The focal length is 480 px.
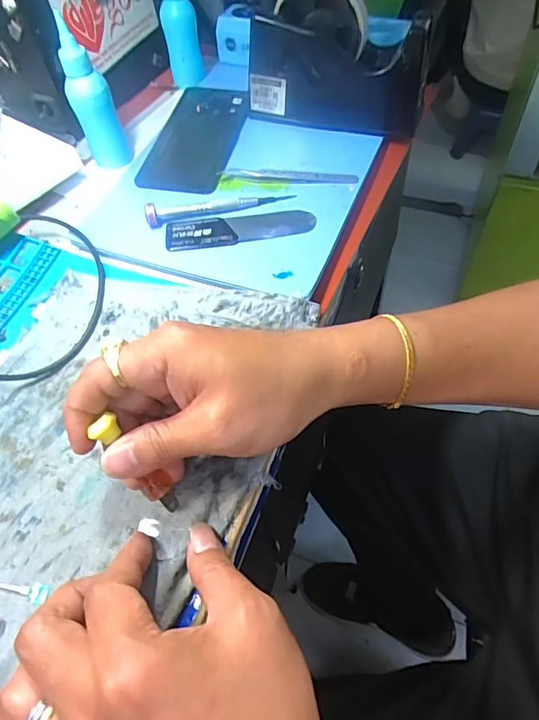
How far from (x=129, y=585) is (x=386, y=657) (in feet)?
2.779

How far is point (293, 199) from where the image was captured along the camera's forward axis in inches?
15.87

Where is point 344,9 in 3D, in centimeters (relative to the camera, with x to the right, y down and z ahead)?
(6.1, -28.5, 39.1)

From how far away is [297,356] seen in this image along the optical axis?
24.7cm

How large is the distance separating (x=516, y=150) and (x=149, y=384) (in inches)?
36.82

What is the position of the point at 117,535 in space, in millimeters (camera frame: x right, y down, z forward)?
(-84, 96, 263)

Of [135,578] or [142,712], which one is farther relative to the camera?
[135,578]

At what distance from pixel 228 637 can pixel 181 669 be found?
2.3cm

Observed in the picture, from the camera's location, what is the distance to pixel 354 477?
0.537 m

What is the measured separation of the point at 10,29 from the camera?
403 mm

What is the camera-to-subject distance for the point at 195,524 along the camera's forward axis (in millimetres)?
264

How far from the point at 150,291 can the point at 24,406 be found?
4.56 inches

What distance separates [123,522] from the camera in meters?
0.265

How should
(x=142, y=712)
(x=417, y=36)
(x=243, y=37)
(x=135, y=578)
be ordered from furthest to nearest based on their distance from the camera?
(x=243, y=37), (x=417, y=36), (x=135, y=578), (x=142, y=712)

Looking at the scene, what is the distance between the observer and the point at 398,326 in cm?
27.7

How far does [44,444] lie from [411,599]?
77.8 centimetres

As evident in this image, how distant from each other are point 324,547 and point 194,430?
86.9cm

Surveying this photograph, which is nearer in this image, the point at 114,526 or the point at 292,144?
the point at 114,526

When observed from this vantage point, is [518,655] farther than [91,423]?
Yes

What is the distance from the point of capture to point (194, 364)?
230mm

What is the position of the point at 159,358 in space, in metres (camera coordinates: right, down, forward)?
(-0.053, 0.000, 0.230)

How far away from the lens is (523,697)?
0.365 meters

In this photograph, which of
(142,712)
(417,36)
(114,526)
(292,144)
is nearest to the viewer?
(142,712)
